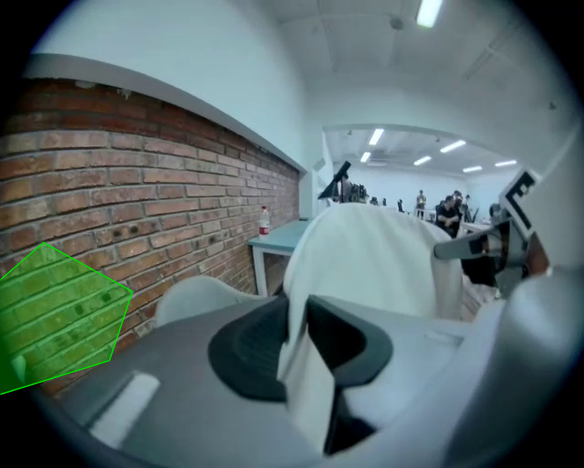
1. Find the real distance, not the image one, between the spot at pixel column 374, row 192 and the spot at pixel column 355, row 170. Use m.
It's about 1.18 m.
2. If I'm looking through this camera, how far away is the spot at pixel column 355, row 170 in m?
The camera is 5.08 m from the spot at pixel column 355, row 170.
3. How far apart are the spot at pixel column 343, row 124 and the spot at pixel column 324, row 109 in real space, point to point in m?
Approximately 0.37 m.
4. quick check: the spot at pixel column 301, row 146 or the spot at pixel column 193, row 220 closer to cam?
the spot at pixel column 193, row 220
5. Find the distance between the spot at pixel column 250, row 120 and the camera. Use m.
About 0.62 m from the camera.
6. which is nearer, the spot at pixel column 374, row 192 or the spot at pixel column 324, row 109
The spot at pixel column 324, row 109 is closest.
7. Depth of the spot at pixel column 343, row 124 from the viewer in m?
It's 1.61 m away.
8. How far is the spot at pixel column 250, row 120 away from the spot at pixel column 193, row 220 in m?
About 0.60 m apart.
